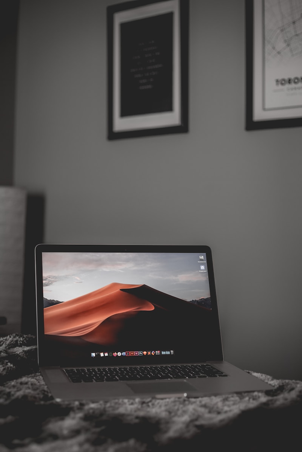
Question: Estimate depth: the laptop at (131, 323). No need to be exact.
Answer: 111cm

